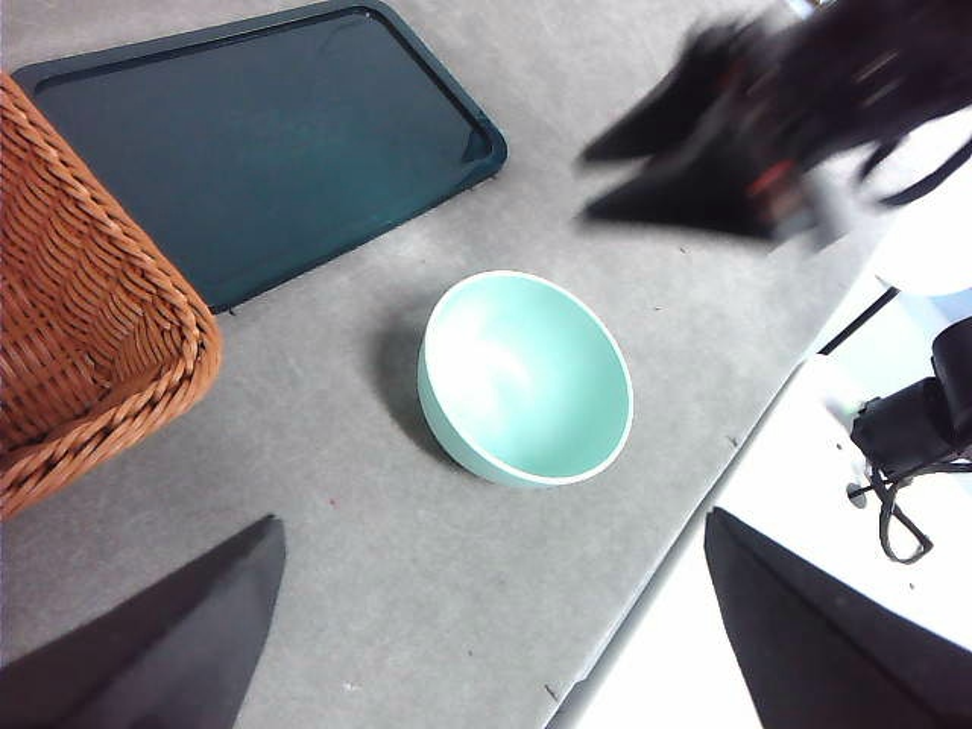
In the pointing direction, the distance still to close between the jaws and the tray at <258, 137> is 32.4 cm.
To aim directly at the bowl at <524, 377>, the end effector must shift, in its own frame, down.
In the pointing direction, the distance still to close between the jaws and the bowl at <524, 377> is 28.9 cm.
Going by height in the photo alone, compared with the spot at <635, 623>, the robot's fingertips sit higher.
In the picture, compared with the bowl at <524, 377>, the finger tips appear lower.
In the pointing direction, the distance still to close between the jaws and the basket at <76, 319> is 18.3 cm.
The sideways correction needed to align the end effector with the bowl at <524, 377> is 1.6 cm to the right.
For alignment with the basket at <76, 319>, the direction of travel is left.
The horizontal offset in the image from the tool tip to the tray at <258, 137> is 14.2 cm to the left.
